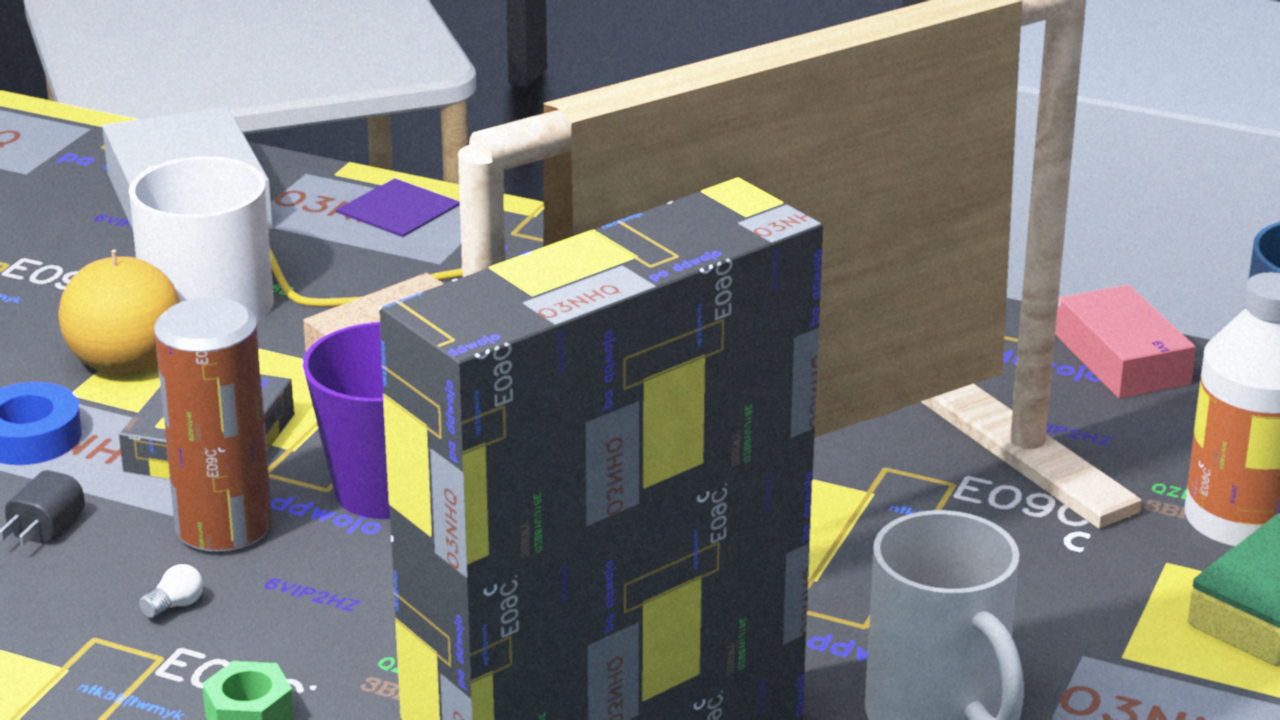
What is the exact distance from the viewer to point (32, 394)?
156.4cm

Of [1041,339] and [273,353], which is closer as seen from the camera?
[1041,339]

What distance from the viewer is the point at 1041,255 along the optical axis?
1.466m

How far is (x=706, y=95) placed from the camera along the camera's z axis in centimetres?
127.7

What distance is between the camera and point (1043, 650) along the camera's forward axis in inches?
54.49

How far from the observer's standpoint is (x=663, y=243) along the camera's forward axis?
115.5cm

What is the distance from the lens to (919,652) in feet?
4.217

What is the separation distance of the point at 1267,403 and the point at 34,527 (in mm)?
663

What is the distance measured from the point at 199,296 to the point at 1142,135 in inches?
52.29

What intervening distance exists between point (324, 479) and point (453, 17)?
272.0cm

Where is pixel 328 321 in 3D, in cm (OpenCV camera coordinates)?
(-18.9, -2.3, 162.7)

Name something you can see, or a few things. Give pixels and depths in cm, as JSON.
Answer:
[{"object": "mug", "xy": [209, 240], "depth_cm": 162.9}]

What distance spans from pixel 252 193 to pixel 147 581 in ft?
1.096

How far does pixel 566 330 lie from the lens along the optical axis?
3.604 ft

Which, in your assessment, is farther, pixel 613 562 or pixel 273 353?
pixel 273 353

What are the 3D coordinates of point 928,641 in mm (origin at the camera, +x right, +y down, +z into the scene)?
(138, 134, 1280)

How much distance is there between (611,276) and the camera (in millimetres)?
1129

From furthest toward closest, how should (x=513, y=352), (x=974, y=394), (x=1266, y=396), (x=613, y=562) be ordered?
(x=974, y=394) > (x=1266, y=396) > (x=613, y=562) > (x=513, y=352)
